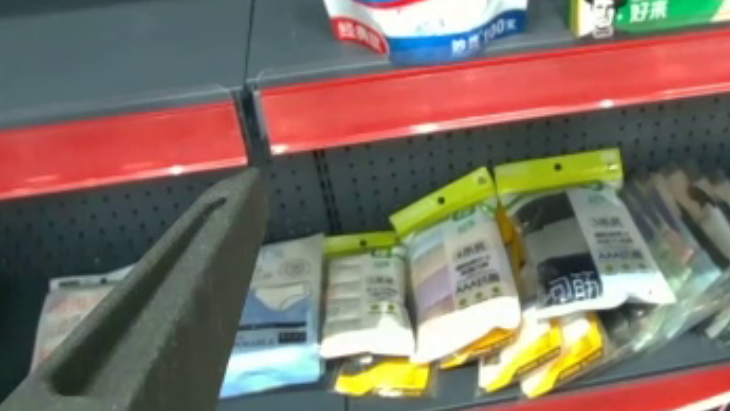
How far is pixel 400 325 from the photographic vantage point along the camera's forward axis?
77.1cm

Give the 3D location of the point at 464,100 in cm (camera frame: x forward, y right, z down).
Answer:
(43.3, 6.2, -6.5)

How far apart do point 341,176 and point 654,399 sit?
1.479 feet

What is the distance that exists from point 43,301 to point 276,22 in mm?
580

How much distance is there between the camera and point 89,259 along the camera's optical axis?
37.50 inches

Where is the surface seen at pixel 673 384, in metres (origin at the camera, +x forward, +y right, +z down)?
(0.735, 0.340, 0.199)

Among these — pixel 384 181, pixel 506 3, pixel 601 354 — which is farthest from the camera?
pixel 384 181

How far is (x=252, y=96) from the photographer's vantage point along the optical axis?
0.444 m

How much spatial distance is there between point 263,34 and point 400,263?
42.6 centimetres

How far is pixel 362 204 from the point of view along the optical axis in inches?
35.75

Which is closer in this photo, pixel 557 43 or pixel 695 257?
pixel 557 43

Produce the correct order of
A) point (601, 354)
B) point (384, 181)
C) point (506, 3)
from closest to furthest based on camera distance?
point (506, 3) < point (601, 354) < point (384, 181)

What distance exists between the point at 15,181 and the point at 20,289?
54.3 centimetres

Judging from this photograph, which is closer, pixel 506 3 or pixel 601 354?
pixel 506 3

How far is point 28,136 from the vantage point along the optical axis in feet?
1.445

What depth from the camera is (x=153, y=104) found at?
436mm

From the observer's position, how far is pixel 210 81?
1.465 ft

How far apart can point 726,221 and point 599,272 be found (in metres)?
0.236

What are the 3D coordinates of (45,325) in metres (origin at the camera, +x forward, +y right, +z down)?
(0.844, -0.351, 0.134)

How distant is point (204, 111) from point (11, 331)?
0.590 meters

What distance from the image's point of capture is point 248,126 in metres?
0.452

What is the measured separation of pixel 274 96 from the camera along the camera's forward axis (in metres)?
0.432

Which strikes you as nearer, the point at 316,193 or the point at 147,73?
the point at 147,73
